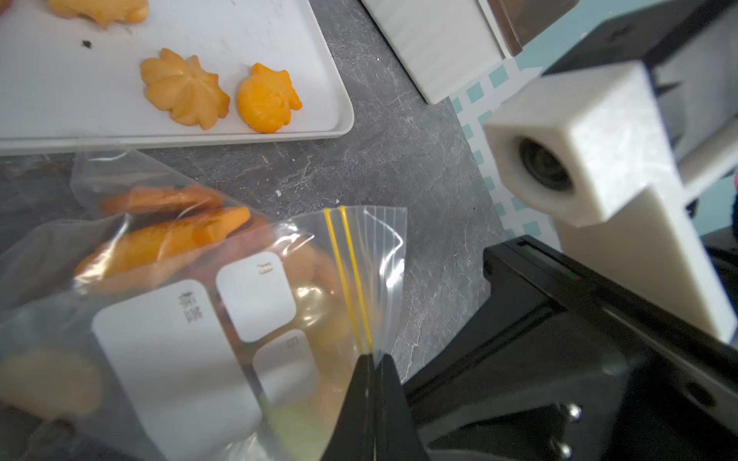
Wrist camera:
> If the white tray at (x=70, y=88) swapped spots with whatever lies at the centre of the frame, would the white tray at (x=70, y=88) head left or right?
right
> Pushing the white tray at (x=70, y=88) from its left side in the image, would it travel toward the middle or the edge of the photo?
the middle
